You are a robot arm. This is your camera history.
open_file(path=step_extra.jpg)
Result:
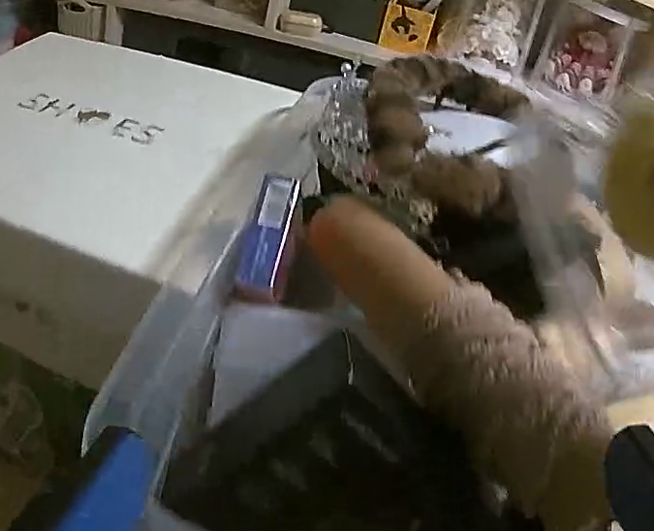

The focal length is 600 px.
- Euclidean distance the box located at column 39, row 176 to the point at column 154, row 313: 16.5 cm.
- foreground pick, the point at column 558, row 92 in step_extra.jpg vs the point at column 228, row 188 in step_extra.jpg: The point at column 228, row 188 in step_extra.jpg.
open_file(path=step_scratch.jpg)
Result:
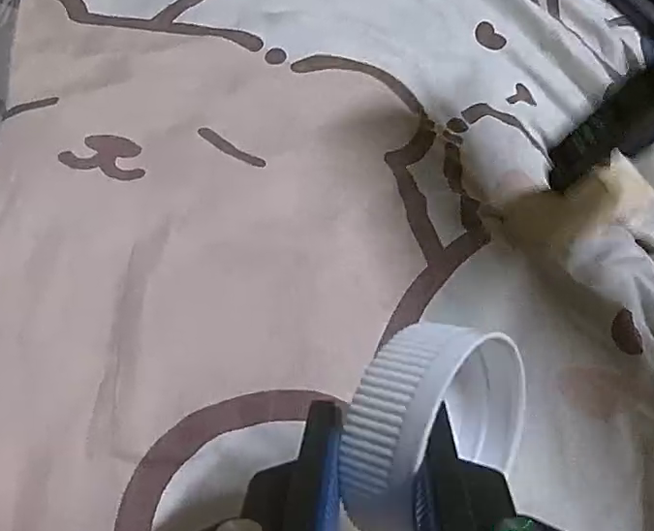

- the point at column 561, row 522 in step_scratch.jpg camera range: 19.6 cm.
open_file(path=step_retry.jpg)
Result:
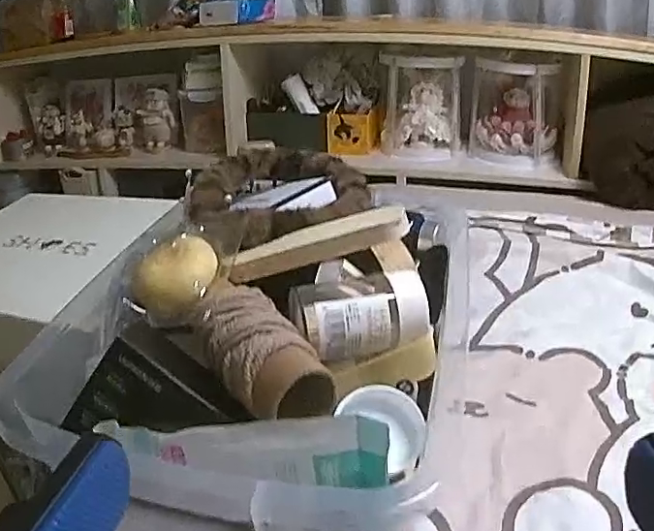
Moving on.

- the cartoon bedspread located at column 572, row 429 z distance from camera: 54.0 cm.
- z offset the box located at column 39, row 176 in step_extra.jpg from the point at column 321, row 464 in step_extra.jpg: 13.6 cm.
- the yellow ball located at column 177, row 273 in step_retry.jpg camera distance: 36.9 cm.
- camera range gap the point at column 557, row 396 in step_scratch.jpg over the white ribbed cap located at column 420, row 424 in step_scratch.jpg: 12.9 cm.
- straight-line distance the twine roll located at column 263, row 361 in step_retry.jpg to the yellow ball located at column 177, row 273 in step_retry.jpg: 9.7 cm.
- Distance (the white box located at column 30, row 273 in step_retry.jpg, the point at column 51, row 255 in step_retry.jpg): 3.9 cm.
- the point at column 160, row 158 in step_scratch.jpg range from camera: 24.6 cm.
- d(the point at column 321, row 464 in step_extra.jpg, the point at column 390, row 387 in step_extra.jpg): 4.1 cm.
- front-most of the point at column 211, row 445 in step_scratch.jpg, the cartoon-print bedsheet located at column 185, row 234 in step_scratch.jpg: The point at column 211, row 445 in step_scratch.jpg.
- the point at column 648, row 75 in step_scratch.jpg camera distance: 18.3 cm.
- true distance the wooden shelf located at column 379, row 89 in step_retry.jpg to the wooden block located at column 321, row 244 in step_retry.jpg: 88.1 cm.
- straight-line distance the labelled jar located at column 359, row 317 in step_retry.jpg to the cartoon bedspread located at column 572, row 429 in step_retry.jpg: 32.0 cm.
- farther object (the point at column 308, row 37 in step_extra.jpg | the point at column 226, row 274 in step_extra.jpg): The point at column 308, row 37 in step_extra.jpg.
